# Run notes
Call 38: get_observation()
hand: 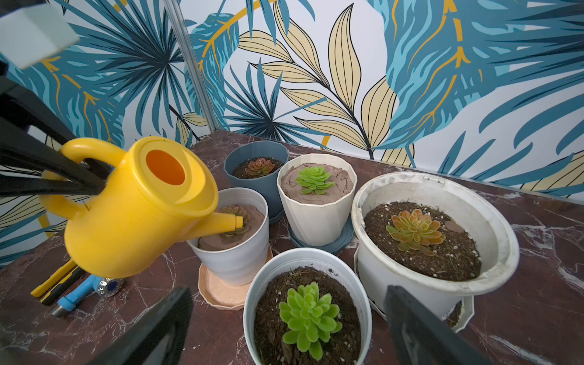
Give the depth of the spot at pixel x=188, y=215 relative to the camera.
Roughly 19.1 centimetres.
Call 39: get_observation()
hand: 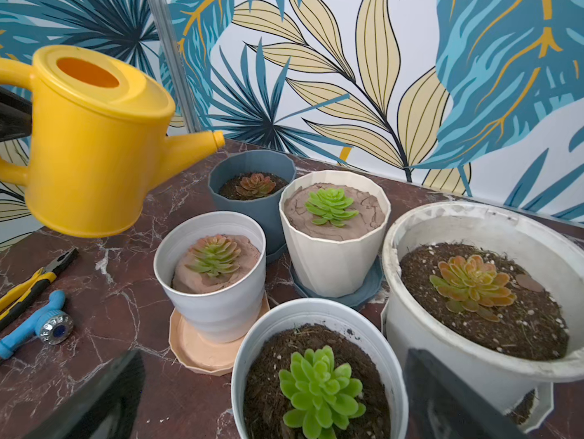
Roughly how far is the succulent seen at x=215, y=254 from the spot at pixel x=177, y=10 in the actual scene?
Roughly 68.2 centimetres.
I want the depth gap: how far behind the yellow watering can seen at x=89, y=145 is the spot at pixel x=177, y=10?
Roughly 49.1 centimetres.
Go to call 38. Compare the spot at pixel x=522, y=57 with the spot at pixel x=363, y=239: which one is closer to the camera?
The spot at pixel x=363, y=239.
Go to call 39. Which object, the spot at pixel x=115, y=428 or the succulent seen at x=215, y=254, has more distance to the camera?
The succulent seen at x=215, y=254.
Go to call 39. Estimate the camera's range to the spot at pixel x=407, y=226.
Roughly 30.5 centimetres.
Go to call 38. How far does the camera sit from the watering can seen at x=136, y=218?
Roughly 18.1 centimetres.
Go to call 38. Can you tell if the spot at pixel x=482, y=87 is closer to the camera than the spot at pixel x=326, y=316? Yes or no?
No.
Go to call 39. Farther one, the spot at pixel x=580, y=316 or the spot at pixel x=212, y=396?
The spot at pixel x=212, y=396.
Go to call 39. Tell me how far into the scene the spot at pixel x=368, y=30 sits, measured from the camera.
Roughly 50.0 centimetres.
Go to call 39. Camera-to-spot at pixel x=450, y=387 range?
Roughly 7.9 centimetres.
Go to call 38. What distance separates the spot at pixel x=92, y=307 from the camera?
Roughly 36.4 centimetres.
